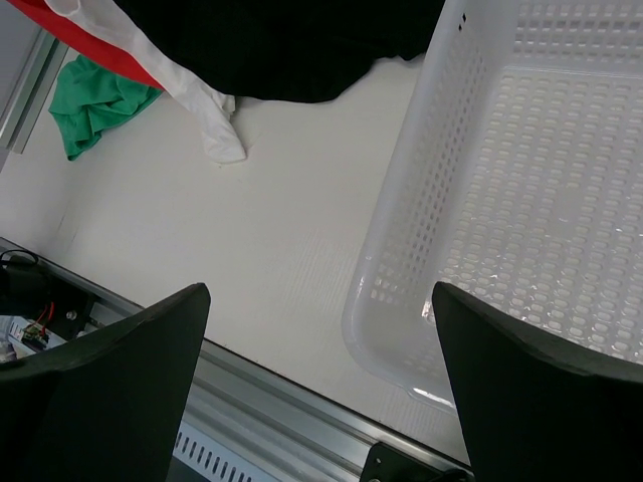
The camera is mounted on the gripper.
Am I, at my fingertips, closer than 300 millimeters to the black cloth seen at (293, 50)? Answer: no
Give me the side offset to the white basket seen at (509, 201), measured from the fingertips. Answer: Estimate: 174 millimeters right.
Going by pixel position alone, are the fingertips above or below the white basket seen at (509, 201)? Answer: The fingertips appear below the white basket seen at (509, 201) in the image.
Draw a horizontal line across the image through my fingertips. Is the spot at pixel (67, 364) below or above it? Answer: The spot at pixel (67, 364) appears below the fingertips in the image.
